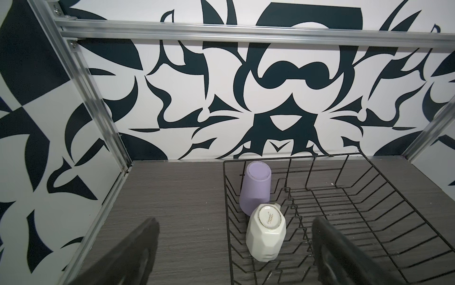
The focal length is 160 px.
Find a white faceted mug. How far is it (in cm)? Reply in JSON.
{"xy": [266, 230], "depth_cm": 29.7}
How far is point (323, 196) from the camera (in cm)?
52.4
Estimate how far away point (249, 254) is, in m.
0.38
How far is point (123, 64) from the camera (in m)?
0.42
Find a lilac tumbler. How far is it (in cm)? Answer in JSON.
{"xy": [255, 193], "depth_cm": 38.2}
